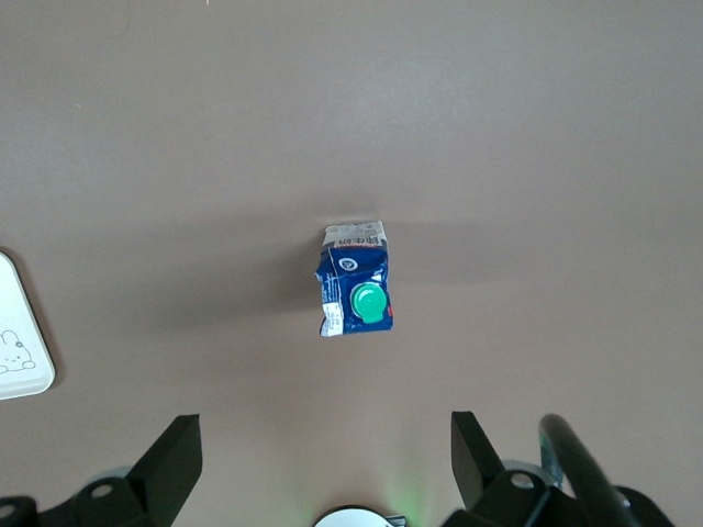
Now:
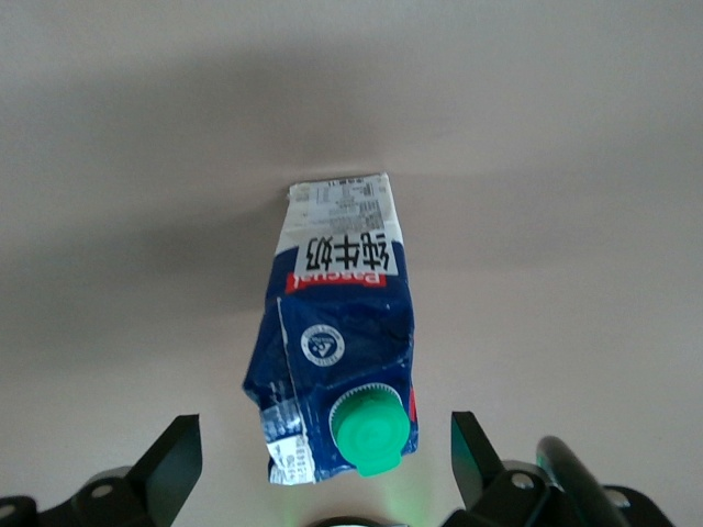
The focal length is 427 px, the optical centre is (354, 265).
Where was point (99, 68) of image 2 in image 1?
[231, 163]
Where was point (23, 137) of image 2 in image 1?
[183, 198]
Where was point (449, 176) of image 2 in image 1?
[417, 223]
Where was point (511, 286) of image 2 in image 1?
[462, 296]
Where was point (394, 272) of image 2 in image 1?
[380, 245]
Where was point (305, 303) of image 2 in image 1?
[340, 251]
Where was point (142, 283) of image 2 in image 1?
[230, 289]
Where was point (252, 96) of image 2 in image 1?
[308, 178]
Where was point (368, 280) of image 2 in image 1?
[368, 246]
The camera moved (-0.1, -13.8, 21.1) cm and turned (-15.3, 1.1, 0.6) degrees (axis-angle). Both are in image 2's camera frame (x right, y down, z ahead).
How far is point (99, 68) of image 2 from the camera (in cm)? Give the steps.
Same point in image 1: (231, 163)
Lens distortion: small
With the camera's turn undone = (231, 163) rotated by (15.3, -1.1, -0.6) degrees = (206, 31)
Shift in x = 206 - 99 = 107 px
Pixels from centre = 206 - 354 = -148 px
Depth = (focal length * move right - pixels from centre * move ahead) / shift = (427 * (-0.1) - (-148) * 21.1) / 107 = (-42.7 - (-3122.8)) / 107 = 3080.1 / 107 = 28.8 cm
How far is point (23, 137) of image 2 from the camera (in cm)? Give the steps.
Same point in image 1: (183, 198)
Lens distortion: small
With the camera's turn undone = (183, 198) rotated by (15.3, -1.1, -0.6) degrees = (157, 74)
Shift in x = 157 - 23 = 134 px
Pixels from centre = 157 - 354 = -197 px
Depth = (focal length * move right - pixels from centre * move ahead) / shift = (427 * (-0.1) - (-197) * 21.1) / 134 = (-42.7 - (-4156.7)) / 134 = 4114 / 134 = 30.7 cm
